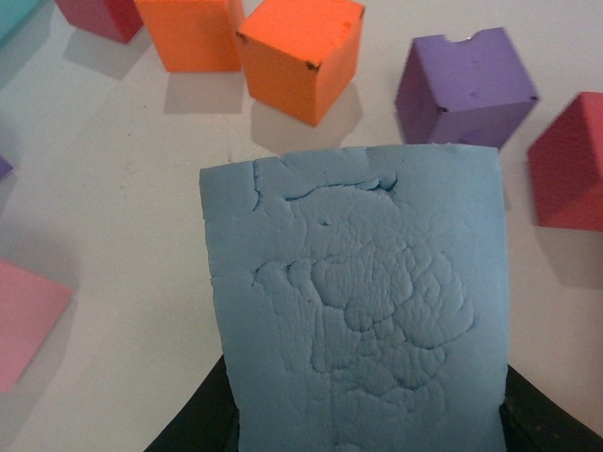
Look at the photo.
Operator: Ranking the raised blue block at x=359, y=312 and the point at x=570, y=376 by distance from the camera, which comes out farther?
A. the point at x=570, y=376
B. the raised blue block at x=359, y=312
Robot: A. the point at x=570, y=376
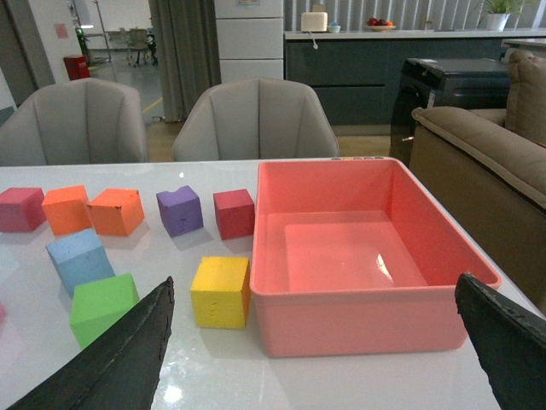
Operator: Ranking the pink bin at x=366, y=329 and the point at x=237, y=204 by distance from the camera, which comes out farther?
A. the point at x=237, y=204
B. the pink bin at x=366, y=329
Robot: A. the point at x=237, y=204
